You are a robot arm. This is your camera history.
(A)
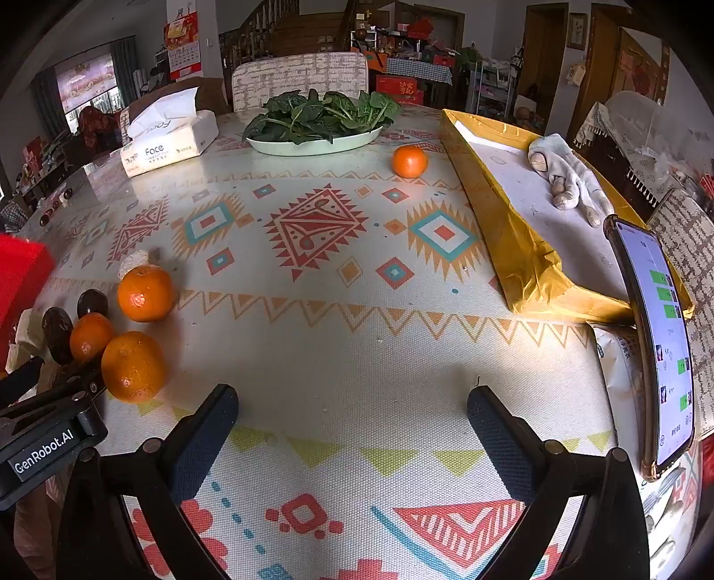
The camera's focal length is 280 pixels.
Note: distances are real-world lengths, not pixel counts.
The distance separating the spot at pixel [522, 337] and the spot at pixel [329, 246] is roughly thirteen centimetres.
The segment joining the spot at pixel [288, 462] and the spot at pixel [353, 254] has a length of twelve centimetres.
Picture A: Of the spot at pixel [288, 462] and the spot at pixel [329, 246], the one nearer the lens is the spot at pixel [288, 462].
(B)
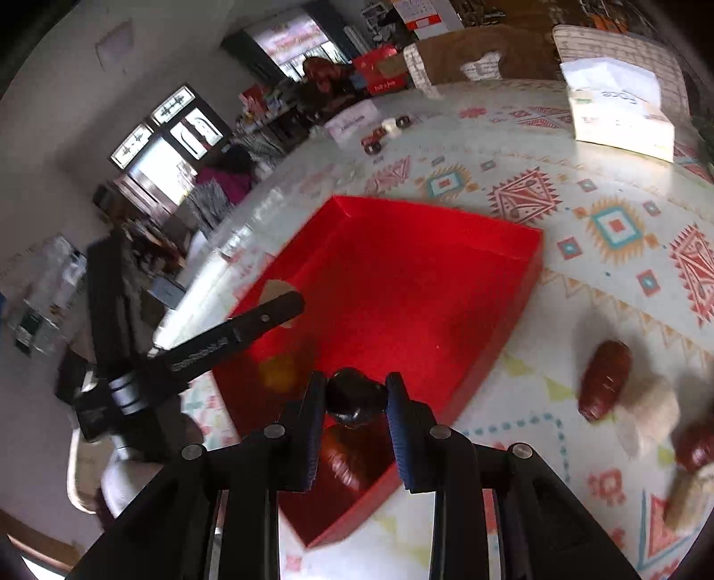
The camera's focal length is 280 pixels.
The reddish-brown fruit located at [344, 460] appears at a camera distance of thirteen centimetres.
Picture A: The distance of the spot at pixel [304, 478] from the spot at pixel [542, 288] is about fourteen centimetres.
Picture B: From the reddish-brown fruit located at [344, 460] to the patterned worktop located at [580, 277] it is nineteen centimetres.
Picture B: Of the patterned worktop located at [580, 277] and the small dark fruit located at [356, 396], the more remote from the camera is the patterned worktop.
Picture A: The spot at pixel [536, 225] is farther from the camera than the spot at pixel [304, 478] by ten centimetres.
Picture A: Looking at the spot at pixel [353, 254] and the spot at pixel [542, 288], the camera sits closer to the spot at pixel [542, 288].
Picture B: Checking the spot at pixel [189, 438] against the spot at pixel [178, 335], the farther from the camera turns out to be the spot at pixel [178, 335].
